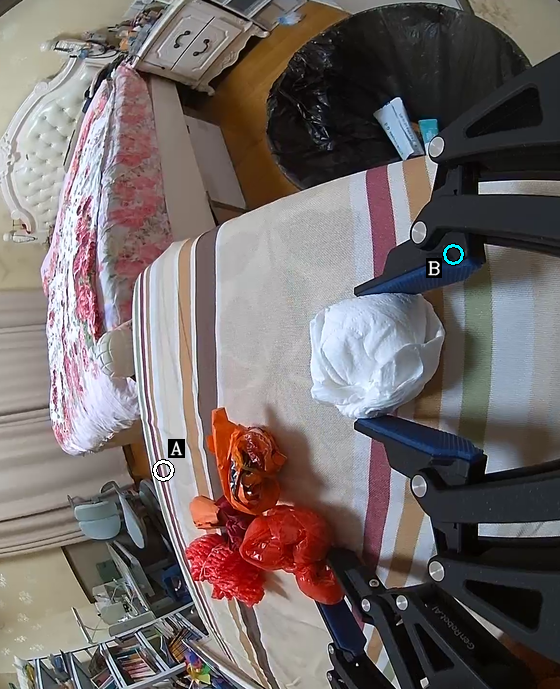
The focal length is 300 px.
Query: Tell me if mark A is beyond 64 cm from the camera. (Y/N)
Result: N
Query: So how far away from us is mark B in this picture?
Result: 6.4 cm
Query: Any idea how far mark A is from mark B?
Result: 36.1 cm
